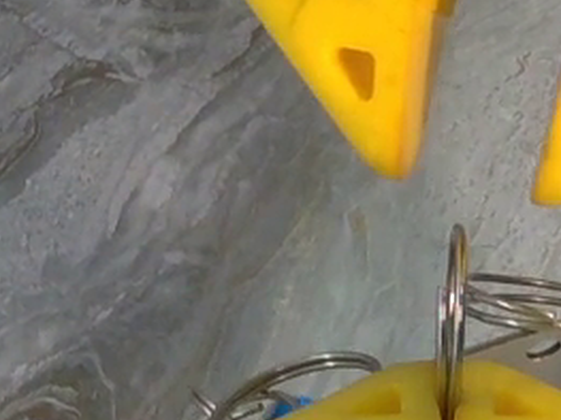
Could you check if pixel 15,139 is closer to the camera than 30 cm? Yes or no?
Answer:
no
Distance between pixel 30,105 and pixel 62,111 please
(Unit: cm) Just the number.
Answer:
2.1
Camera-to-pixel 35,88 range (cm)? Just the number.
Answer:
40.9
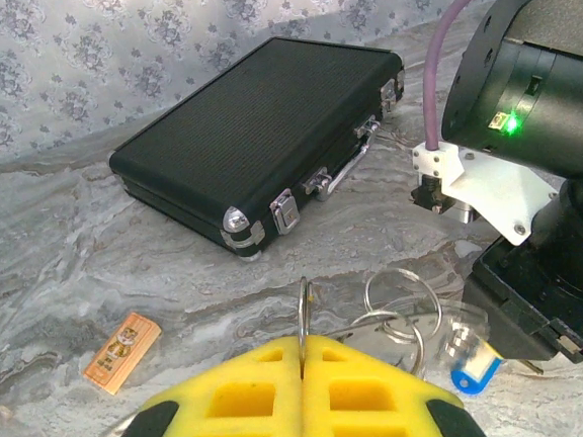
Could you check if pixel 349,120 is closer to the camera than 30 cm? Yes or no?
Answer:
no
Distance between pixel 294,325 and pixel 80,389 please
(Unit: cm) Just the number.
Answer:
17.9
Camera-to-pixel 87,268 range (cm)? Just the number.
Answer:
40.8
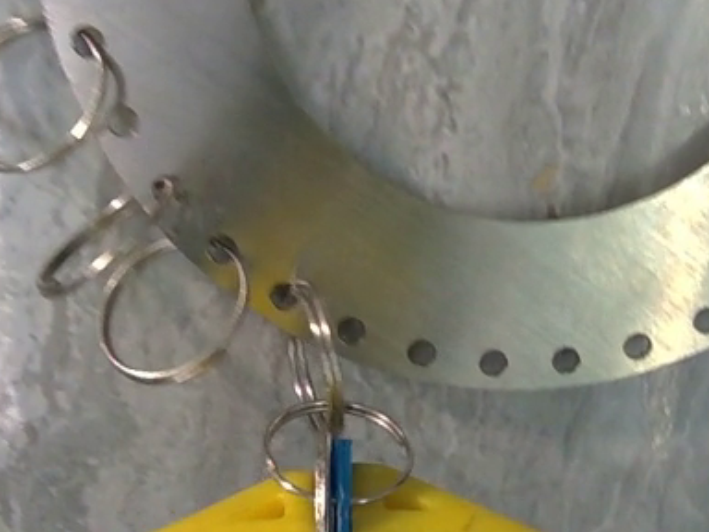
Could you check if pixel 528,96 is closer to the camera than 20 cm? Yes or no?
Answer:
yes
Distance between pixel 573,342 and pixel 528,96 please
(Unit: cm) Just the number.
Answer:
4.0
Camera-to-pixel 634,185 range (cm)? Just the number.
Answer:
11.3
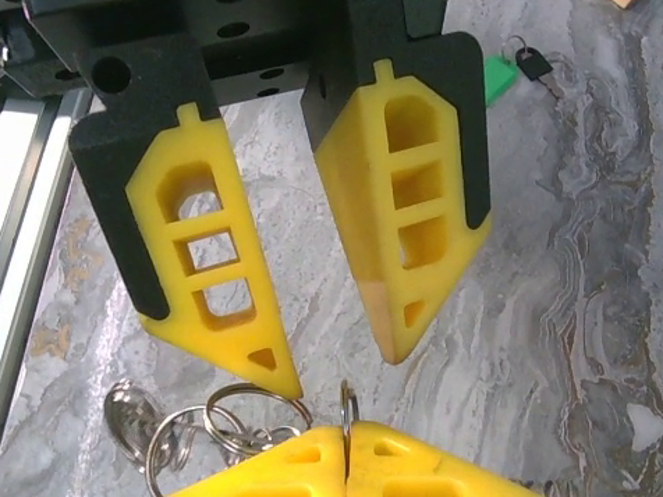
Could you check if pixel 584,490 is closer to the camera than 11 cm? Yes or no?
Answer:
no
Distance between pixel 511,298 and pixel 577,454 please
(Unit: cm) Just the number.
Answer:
7.8
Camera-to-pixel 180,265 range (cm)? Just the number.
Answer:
10.2
